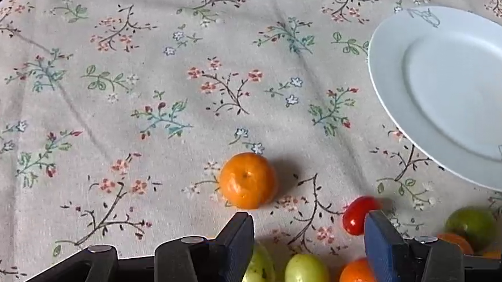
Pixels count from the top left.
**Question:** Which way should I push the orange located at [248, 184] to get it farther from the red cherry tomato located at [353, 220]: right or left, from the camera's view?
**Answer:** left

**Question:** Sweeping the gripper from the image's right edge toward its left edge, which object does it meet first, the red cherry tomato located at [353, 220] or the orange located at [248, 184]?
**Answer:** the red cherry tomato

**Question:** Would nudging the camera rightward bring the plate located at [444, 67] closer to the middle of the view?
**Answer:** yes

